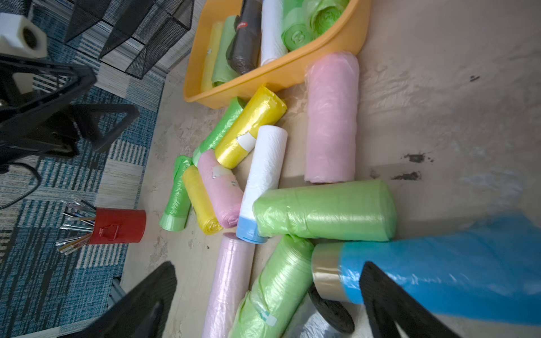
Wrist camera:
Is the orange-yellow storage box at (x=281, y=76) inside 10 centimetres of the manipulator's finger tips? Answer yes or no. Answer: No.
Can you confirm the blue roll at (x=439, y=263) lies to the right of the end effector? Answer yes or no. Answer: Yes.
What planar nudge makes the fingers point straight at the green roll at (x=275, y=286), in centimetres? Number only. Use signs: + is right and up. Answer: [1, -10]
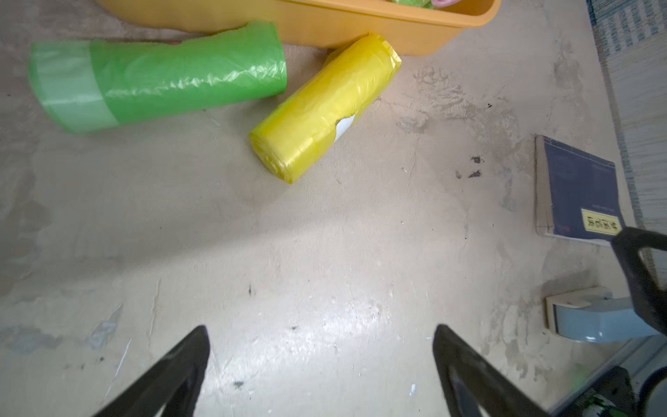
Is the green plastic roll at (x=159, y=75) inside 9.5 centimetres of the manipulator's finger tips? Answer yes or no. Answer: No.
